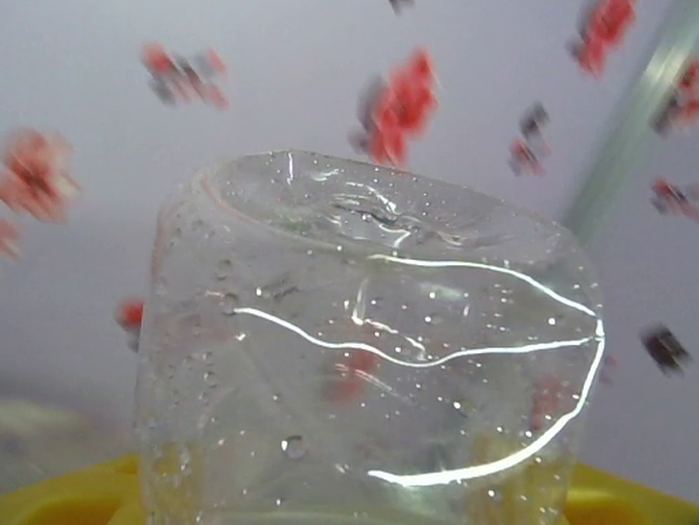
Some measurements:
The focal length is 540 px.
**Of the two, the spot at pixel (x=320, y=77) and the spot at pixel (x=578, y=132), which is closest to the camera?**
The spot at pixel (x=320, y=77)

**From this vantage point, how far off is the spot at pixel (x=317, y=144)? Answer in cm.**
52.8 centimeters

**How far does the camera sit from the spot at pixel (x=341, y=11)? Answer in cm.**
47.3 centimeters

**Say how far the spot at pixel (x=578, y=132) is from the spot at pixel (x=341, y=11). Answer in cm.**
40.6 centimeters

**the spot at pixel (x=372, y=144) further than 100 centimeters from cam**
No

**How far back from the lens is the spot at pixel (x=655, y=50)? Answer in cm.**
71.9 centimeters

